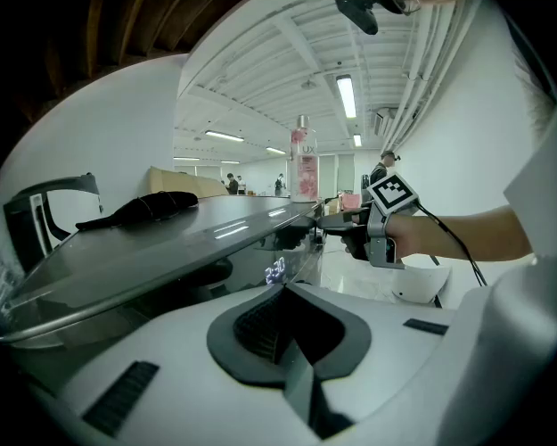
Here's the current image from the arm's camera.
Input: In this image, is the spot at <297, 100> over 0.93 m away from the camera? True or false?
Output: True
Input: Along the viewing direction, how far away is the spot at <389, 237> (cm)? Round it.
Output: 19 cm
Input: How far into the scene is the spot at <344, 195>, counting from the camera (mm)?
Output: 4585 mm
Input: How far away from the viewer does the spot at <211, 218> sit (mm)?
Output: 193 mm
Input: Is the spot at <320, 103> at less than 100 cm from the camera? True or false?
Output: False
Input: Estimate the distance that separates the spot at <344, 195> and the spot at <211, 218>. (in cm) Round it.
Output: 516 cm
